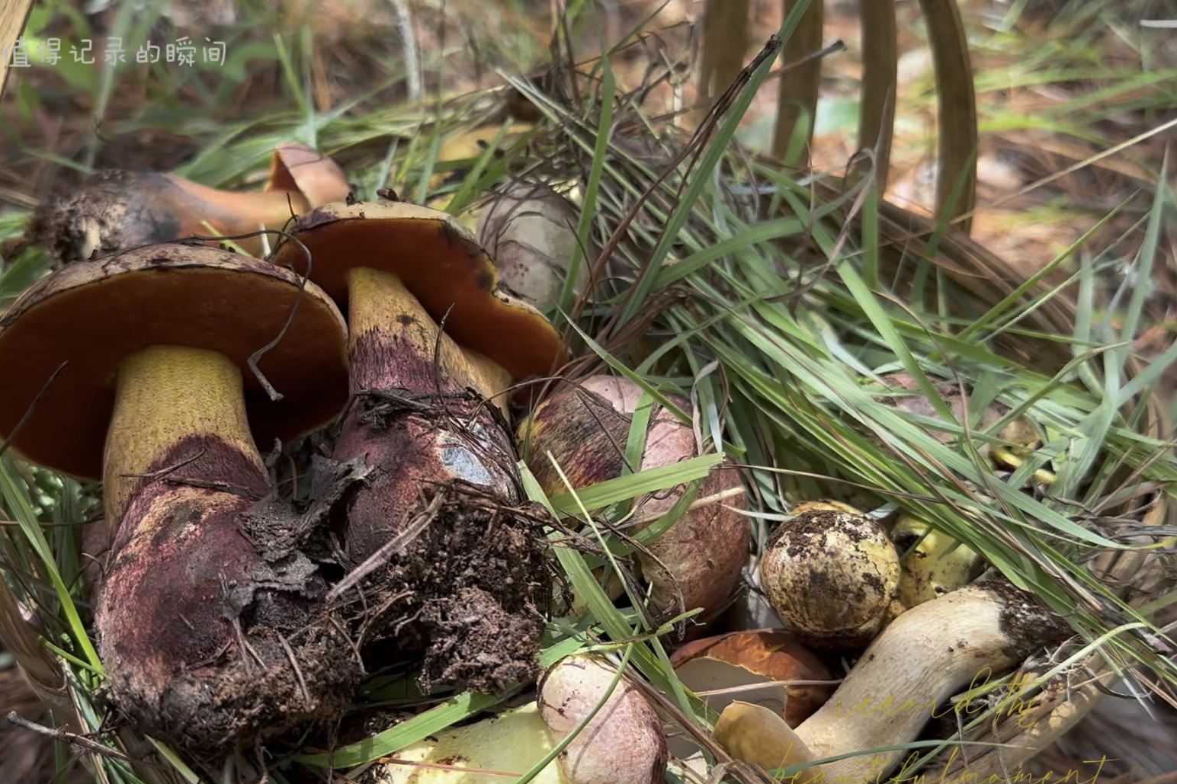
Can you tell how far the mushroom located at column 186, row 473 is from the camera?
A. 103 mm B. 313 mm C. 149 mm D. 216 mm
Answer: B
Is the point at column 349, row 610 less than 500 mm away from where the picture was taken?
A. No B. Yes
Answer: B
Is the point at column 422, row 593 in excess of 600 mm from the lens?
A. Yes B. No
Answer: B
the depth at the small white mushroom located at column 891, row 692?
A. 220 mm B. 326 mm
Answer: B
Please tell me the depth of the point at column 825, row 395 as seen from the camera.
A. 213 mm B. 364 mm C. 125 mm
Answer: B
Please determine whether the point at column 128, row 203 is closer to the camera than the tan mushroom cap located at column 156, row 318.
A. Yes B. No
Answer: B
Report the point-to-point distance between the point at column 349, row 610 and the mushroom located at column 186, row 473.
A. 6 mm B. 59 mm C. 28 mm D. 13 mm
Answer: B
